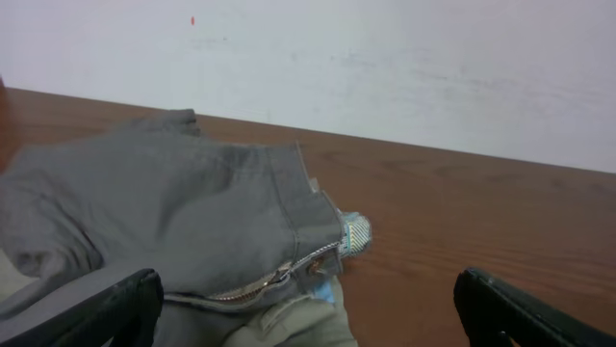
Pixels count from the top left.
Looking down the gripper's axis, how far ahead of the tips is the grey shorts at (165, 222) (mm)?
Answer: Counting only the direction the gripper points, the grey shorts at (165, 222) is ahead of the jaw tips by 158 mm.
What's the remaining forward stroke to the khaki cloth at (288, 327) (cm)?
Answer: The khaki cloth at (288, 327) lies ahead of the gripper tips, along the gripper axis, by 7.6 cm.
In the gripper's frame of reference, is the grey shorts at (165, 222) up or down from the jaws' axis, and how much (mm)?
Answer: The up/down move of the end effector in its own frame that lines it up with the grey shorts at (165, 222) is 88 mm down.
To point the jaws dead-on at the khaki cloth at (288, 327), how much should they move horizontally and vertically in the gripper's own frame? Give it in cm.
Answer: The sideways and vertical offset from the gripper's axis to the khaki cloth at (288, 327) is 1.4 cm to the left and 11.8 cm down.
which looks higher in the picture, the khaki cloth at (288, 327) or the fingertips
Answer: In the picture, the fingertips appear higher than the khaki cloth at (288, 327).
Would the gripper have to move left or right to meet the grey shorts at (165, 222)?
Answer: The lateral correction needed for the grey shorts at (165, 222) is to the left.
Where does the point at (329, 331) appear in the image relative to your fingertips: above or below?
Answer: The point at (329, 331) appears below the fingertips in the image.
